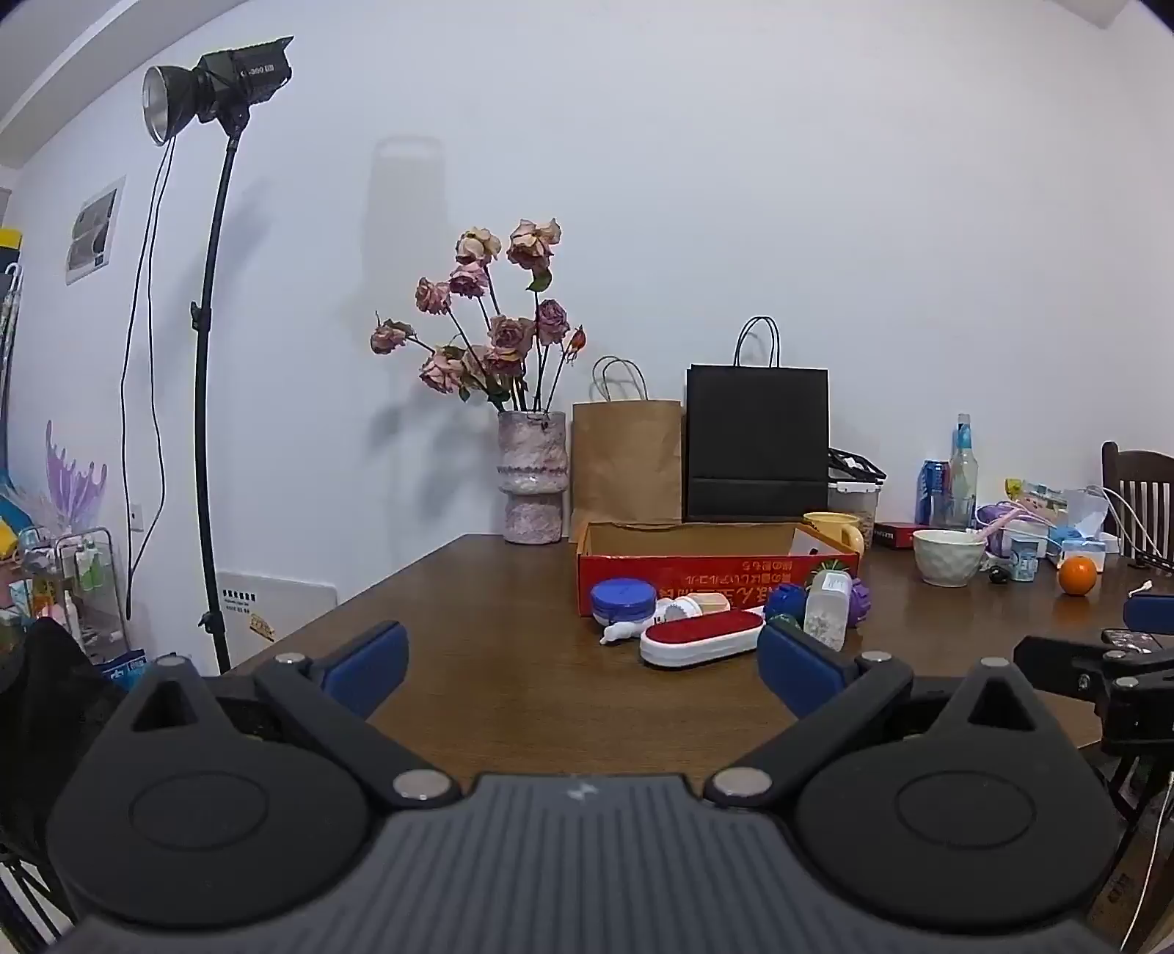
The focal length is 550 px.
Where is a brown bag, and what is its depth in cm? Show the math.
Location: (625, 445)
Edges: (571, 447), (681, 447)
Apparent size = 681 - 571 = 110 px
Physical size ≈ 20.7 cm
Depth = focal length × physical size / apparent size = 550 × 20.7 / 110 = 103.5 cm
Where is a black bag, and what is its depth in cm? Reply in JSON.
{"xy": [756, 425], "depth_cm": 91.1}
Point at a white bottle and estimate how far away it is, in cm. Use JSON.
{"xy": [825, 617], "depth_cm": 46.3}
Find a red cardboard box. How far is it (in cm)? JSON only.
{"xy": [739, 561], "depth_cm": 57.6}
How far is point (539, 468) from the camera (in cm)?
95.8
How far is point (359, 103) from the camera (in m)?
1.043
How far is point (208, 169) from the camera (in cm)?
111.0
